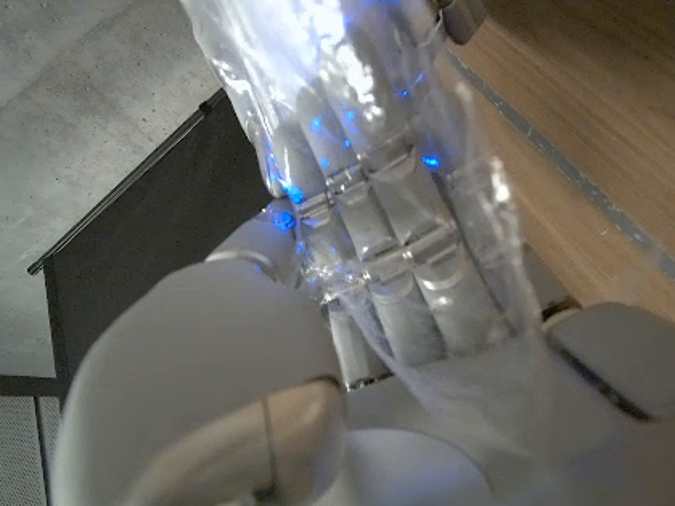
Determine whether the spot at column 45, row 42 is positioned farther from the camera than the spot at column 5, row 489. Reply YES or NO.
NO
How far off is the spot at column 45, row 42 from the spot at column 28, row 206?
0.375 m
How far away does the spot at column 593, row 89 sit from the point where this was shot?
0.213 m
